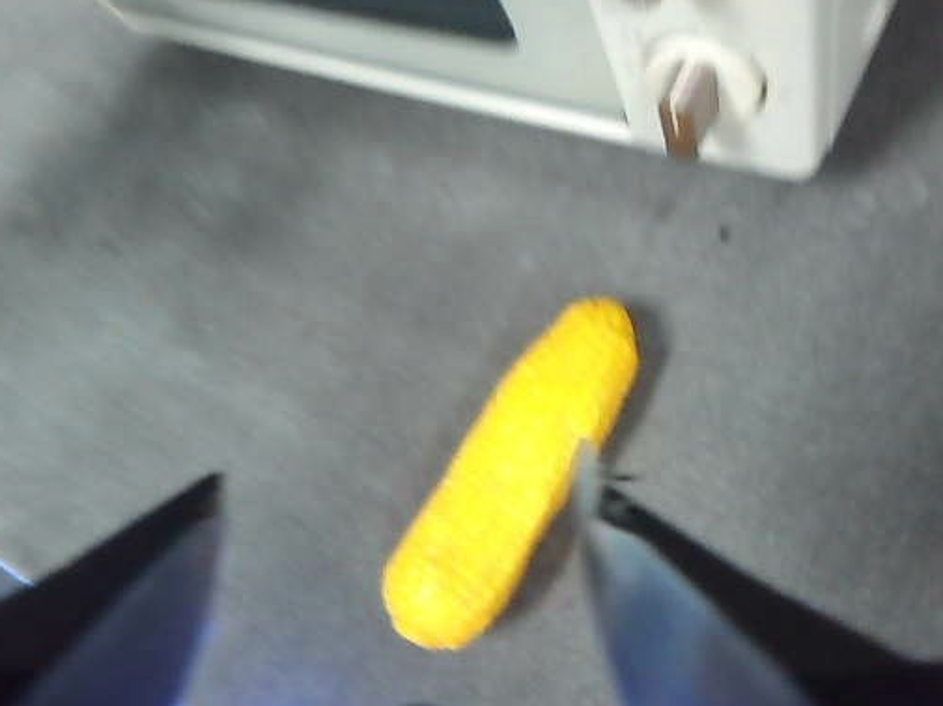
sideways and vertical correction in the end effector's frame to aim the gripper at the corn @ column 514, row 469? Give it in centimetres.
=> 4 cm to the right and 7 cm down.
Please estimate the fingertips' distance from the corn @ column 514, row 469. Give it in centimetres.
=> 16 cm.
